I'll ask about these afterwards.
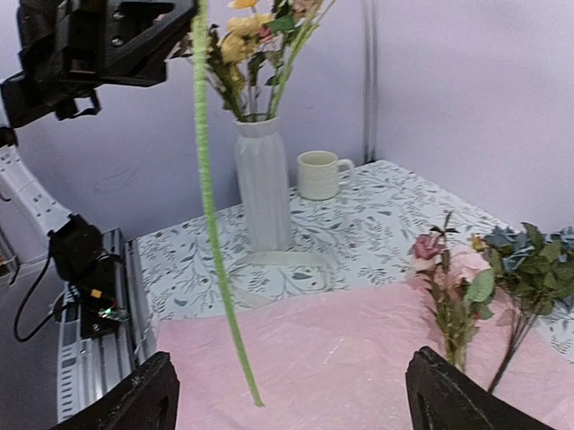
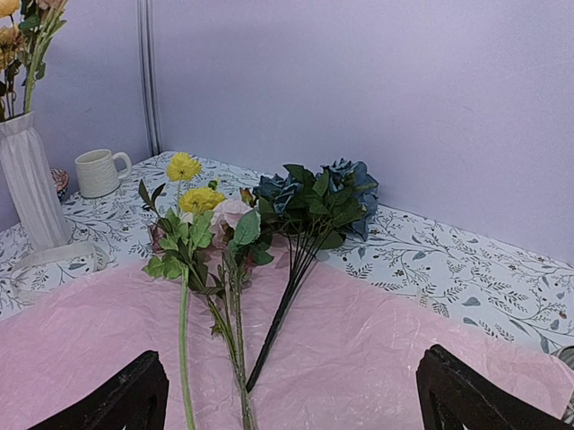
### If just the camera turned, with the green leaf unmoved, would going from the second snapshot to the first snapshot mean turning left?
yes

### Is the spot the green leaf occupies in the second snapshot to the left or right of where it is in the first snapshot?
left

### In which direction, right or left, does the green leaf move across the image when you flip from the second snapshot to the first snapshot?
right

